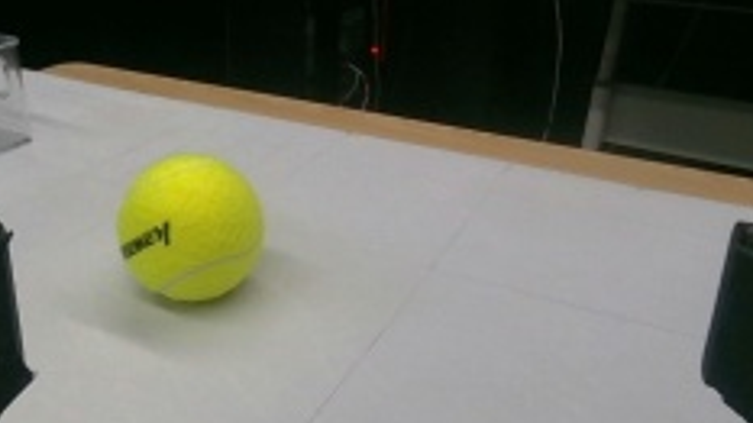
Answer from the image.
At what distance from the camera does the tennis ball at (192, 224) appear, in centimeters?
It's about 28.9 centimeters away.
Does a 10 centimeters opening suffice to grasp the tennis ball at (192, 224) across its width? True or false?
true
